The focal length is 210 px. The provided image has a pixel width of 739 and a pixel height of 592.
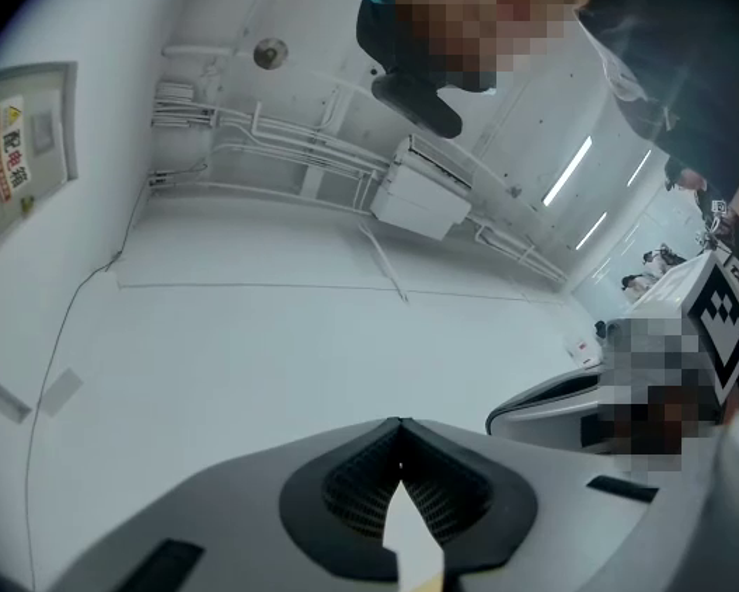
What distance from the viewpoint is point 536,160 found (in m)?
2.15

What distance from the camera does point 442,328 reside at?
136.5 cm

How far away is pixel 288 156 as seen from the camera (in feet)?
4.72

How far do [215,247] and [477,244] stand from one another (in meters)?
3.21

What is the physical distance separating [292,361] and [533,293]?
150.91 inches

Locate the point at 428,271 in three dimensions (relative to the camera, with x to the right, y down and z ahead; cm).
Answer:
(53.9, -23.3, 190.6)

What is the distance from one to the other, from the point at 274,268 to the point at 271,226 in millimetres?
472

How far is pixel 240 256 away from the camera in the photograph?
1.14 meters

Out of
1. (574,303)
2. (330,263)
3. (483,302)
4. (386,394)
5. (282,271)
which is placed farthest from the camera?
(574,303)

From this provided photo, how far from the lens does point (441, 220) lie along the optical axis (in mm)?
2025

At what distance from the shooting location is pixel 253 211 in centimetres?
150.4

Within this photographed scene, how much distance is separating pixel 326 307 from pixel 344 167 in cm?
126.0

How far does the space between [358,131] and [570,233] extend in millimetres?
4912

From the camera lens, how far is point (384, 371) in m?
0.96

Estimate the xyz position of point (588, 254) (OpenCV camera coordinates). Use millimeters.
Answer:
(5286, -1166, 3619)

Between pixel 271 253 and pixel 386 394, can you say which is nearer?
pixel 386 394

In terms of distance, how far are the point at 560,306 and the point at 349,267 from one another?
460.2 cm

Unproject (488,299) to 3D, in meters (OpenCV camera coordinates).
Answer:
(1.260, 0.022, 2.037)

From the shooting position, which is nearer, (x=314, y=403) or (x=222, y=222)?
(x=314, y=403)

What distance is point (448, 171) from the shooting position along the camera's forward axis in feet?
5.57

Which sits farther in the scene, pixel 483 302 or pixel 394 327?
pixel 483 302

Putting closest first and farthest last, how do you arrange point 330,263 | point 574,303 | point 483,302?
point 330,263 < point 483,302 < point 574,303

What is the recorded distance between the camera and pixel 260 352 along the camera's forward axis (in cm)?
80.2
